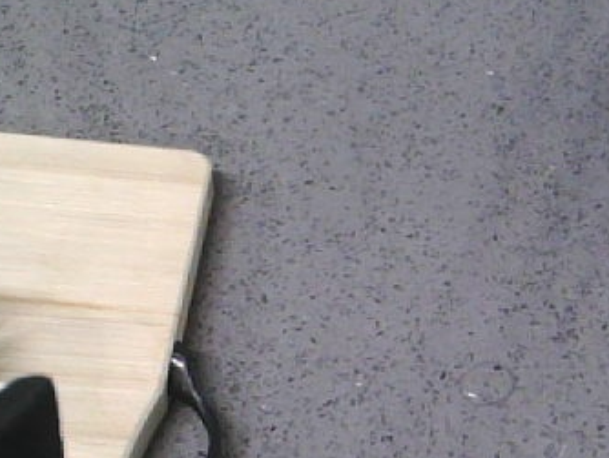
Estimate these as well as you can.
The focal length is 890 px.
The camera sees pixel (66, 314) at a depth of 30.7 cm.
The distance from the camera to pixel (101, 11) is 42.3 cm.
From where the picture was taken, pixel (460, 157) is about 37.4 cm away.
In camera coordinates, pixel (527, 50) has a depth of 41.5 cm.
The depth of pixel (64, 128) is 38.0 cm.
